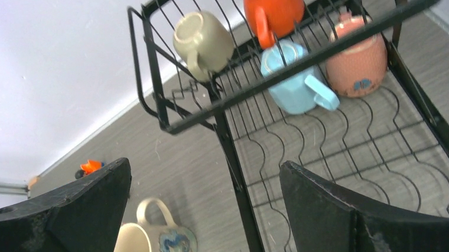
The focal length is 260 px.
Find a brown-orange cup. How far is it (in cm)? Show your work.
Position in the image: (274, 7)
Edges: (247, 19), (301, 19)
Span in pixels = 301 - 247 = 54 px
True span ≈ 5.9 cm
Depth = focal length × true span / span in pixels = 260 × 5.9 / 54 = 28.4 cm
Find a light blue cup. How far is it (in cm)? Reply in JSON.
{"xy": [300, 93], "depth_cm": 37.0}
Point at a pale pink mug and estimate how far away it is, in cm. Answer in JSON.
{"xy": [355, 66], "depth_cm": 33.0}
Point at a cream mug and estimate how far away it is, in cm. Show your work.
Position in the image: (202, 41)
Edges: (183, 17), (222, 69)
Span in pixels = √((222 - 183)² + (69 - 17)²) = 65 px
True span ≈ 7.5 cm
Depth = focal length × true span / span in pixels = 260 × 7.5 / 65 = 30.0 cm
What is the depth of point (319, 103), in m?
0.389
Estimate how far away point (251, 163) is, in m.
0.478
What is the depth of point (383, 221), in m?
0.062
